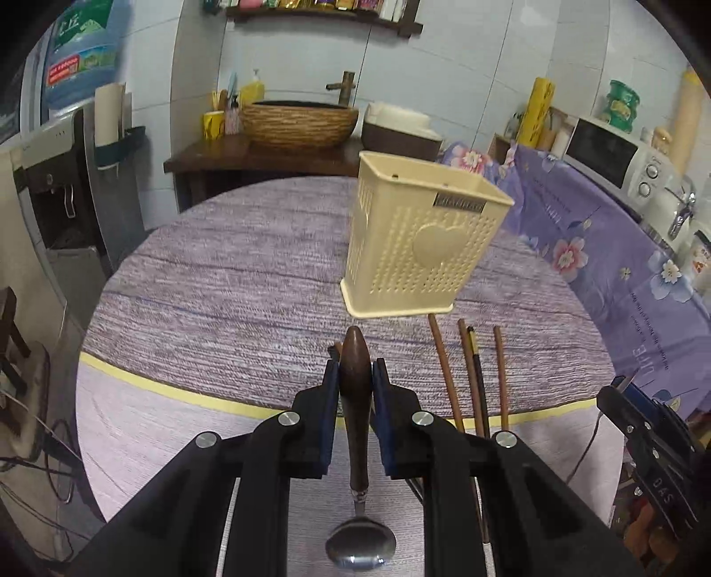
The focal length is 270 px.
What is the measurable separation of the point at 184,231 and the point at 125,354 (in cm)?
22.4

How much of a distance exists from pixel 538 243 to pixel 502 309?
0.68 meters

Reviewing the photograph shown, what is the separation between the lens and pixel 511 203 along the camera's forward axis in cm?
21.6

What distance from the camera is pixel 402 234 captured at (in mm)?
221

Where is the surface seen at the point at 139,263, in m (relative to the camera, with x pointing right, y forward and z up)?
(-0.291, 0.280, 0.046)

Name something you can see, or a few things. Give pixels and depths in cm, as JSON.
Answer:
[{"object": "table", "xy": [221, 289], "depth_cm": 28.2}, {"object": "wood-handled spoon", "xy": [356, 400], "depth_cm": 11.5}]

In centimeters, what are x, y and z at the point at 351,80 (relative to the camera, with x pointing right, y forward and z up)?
(-1.7, 80.4, 83.9)

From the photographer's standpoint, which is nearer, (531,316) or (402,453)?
(402,453)

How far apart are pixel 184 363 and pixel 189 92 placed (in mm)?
937

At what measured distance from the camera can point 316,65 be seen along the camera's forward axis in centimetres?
79.5

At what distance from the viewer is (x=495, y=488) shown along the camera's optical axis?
5.1 centimetres

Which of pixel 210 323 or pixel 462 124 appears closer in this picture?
pixel 210 323

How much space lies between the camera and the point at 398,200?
197mm

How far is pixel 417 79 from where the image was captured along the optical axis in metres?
0.87

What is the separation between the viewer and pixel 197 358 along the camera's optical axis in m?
0.22

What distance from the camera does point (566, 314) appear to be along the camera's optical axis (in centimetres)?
36.4

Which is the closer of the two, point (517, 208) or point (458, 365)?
point (458, 365)

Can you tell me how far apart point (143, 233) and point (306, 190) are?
0.74m
